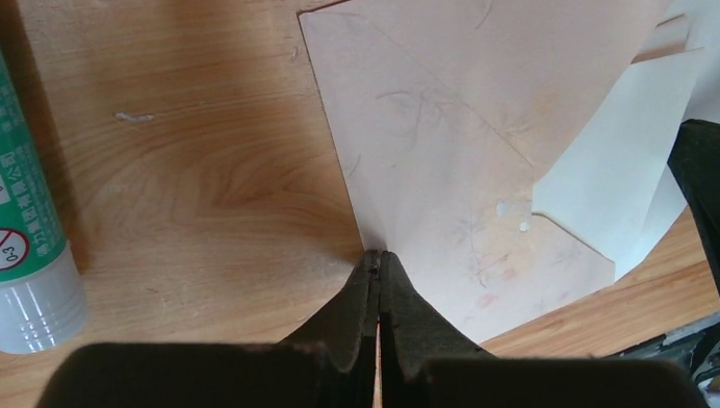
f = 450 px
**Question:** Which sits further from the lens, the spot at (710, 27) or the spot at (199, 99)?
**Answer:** the spot at (710, 27)

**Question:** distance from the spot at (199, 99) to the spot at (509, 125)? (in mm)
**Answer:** 89 mm

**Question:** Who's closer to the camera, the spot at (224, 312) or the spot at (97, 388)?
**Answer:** the spot at (97, 388)

